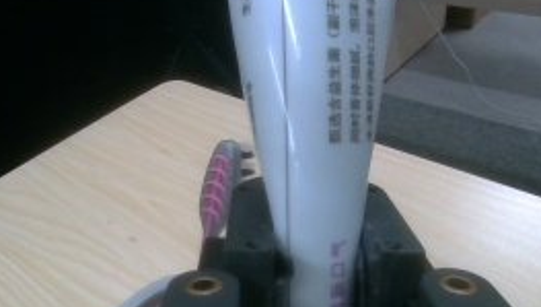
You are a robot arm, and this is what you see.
Point to a tube.
<311, 143>
Which of the spot at <44, 46> or the spot at <496, 1> is the shorter distance from the camera?
spot at <44, 46>
How much distance separates the camera from the spot at <338, 21> in cm? Digits only.
7.6
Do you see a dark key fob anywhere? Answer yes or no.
No
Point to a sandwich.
Not in frame
